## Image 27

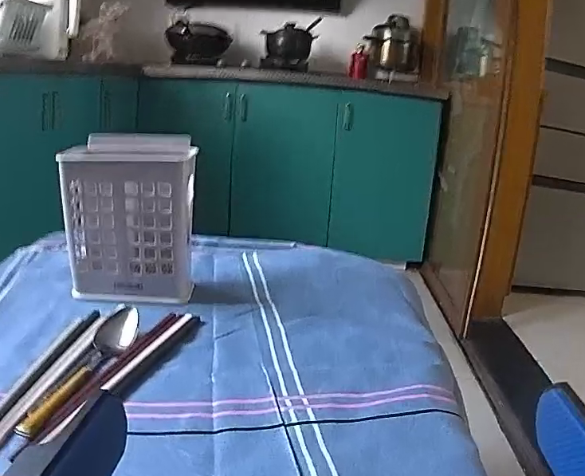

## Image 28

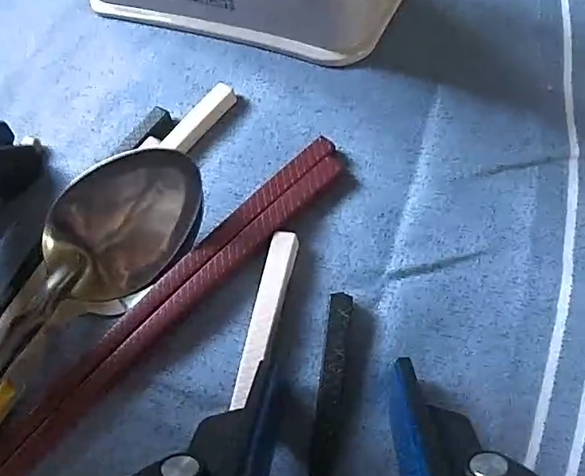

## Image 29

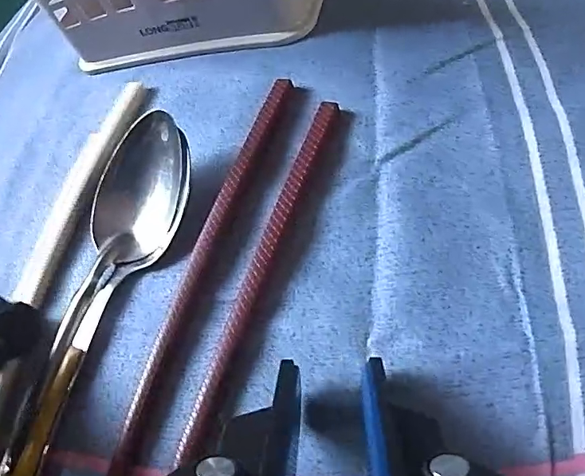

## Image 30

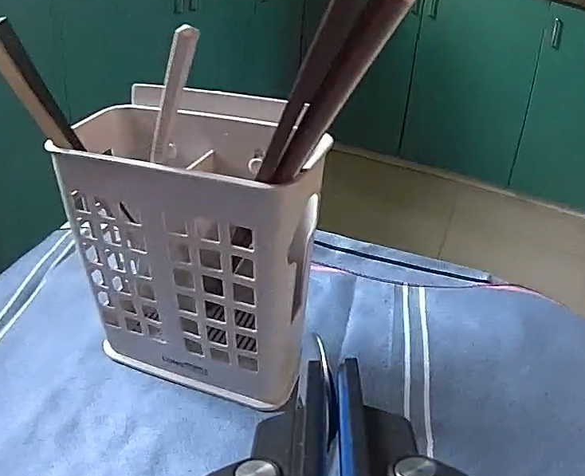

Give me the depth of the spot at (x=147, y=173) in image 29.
roughly 0.17 m
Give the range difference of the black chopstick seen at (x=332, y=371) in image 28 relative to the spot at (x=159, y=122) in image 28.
roughly -0.04 m
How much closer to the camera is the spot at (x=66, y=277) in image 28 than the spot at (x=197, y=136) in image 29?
0.06 m
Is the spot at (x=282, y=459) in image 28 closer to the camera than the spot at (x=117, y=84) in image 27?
yep
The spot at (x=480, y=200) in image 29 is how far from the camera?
roughly 0.15 m
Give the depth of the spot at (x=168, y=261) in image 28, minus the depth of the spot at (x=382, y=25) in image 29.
-0.06 m
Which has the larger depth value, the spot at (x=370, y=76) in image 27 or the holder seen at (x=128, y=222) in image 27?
the spot at (x=370, y=76) in image 27
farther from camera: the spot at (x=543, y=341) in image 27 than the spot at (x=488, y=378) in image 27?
yep
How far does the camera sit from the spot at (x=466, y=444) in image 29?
roughly 0.11 m
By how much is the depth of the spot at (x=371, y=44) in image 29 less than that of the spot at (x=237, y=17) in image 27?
2.13 m
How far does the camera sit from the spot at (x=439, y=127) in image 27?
roughly 2.00 m
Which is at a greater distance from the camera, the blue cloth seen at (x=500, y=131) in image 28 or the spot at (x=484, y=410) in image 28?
the blue cloth seen at (x=500, y=131) in image 28
